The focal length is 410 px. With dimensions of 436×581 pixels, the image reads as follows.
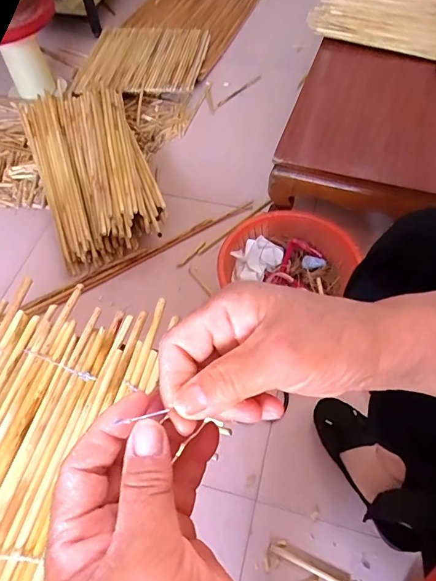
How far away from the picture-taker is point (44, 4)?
106.2cm

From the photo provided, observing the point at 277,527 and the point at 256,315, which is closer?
the point at 256,315

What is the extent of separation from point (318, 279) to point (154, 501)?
0.691m

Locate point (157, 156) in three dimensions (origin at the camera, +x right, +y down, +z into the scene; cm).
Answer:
(-16.3, -35.8, 110.4)

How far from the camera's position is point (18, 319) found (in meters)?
0.474

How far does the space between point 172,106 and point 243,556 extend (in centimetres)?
107.8

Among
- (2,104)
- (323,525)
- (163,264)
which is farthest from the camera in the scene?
(2,104)

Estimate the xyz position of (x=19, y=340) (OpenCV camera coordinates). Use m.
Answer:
(-0.221, 0.055, 0.460)

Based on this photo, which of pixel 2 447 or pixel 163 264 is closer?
pixel 2 447

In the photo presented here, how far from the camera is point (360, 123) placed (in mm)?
947

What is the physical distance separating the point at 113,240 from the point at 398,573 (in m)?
0.752

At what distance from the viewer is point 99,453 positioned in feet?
0.613

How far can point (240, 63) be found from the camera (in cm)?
136.0

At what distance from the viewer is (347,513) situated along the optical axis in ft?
2.065

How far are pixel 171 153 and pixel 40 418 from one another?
86.3 centimetres

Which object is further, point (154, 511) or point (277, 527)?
point (277, 527)

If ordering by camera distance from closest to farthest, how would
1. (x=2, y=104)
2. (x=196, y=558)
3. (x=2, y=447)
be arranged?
(x=196, y=558) → (x=2, y=447) → (x=2, y=104)

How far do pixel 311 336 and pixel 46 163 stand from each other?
0.972 meters

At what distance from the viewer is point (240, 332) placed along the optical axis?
203mm

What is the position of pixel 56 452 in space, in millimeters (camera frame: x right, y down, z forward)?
(-157, 158, 401)

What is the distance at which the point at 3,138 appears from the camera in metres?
1.127

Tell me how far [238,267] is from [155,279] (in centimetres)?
18.2

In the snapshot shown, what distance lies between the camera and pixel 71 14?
136.9 cm
